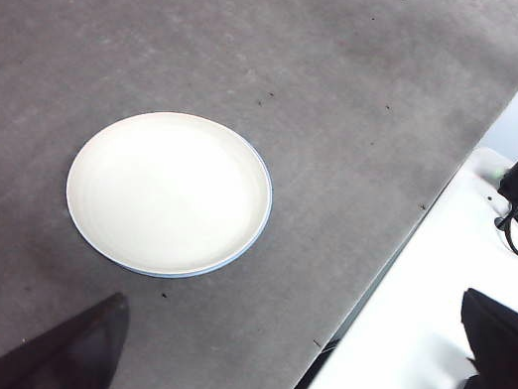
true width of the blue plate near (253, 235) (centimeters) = 21.2
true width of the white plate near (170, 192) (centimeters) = 21.2
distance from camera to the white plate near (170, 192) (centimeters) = 50.2
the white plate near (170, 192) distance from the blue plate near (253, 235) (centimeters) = 10.7
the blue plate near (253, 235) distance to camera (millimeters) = 483
